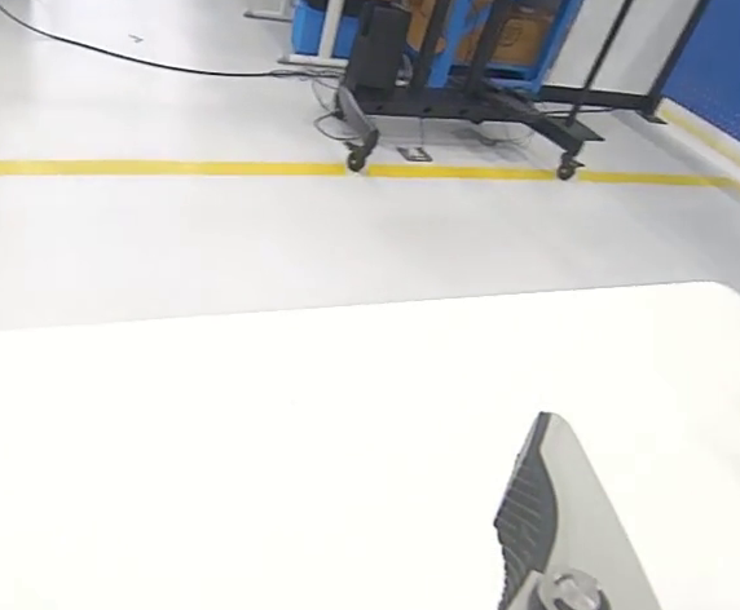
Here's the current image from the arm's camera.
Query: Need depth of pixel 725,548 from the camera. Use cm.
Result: ~46 centimeters
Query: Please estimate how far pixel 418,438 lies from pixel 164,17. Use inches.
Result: ~139 inches
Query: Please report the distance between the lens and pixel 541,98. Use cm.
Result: ~340 centimeters
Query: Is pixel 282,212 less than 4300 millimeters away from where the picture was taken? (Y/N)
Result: Y
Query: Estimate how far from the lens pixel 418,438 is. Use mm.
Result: ~451 millimeters
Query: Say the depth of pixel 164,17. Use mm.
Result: ~3361 millimeters
